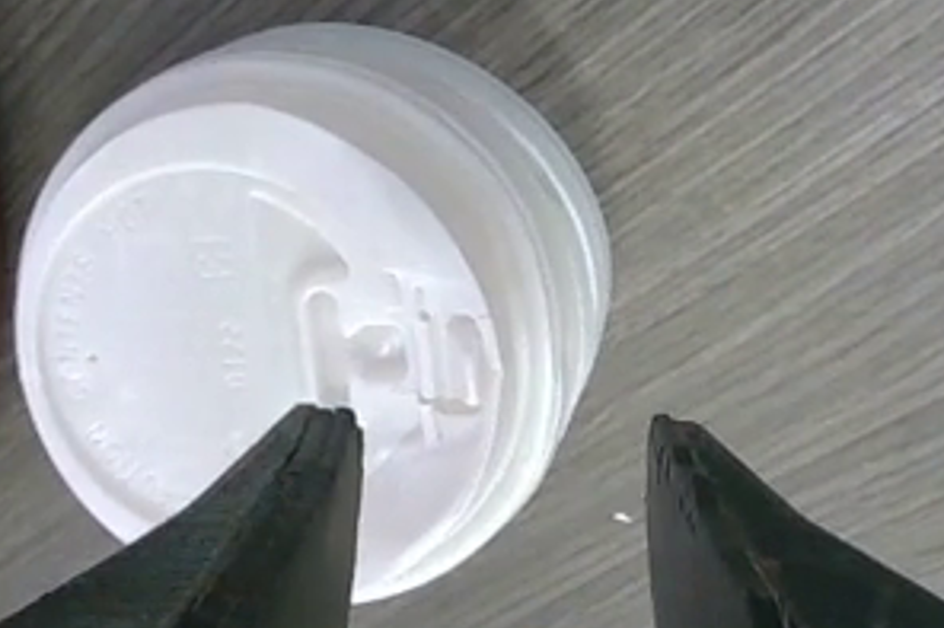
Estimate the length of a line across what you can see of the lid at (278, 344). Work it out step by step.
True size ≈ 7.4 cm
Edge pixels: (20, 276), (495, 401)
Size in pixels = √((495 − 20)² + (401 − 276)²) = 491 px
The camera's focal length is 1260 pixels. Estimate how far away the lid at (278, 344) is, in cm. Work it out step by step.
Depth = focal length × true size ÷ size in pixels = 1260 × 7.4 ÷ 491 = 19.0 cm
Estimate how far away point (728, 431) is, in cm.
23.6
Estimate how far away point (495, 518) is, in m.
0.192
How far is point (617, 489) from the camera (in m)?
0.247
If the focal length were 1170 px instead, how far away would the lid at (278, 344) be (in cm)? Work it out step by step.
Depth = focal length × true size ÷ size in pixels = 1170 × 7.4 ÷ 491 = 17.6 cm
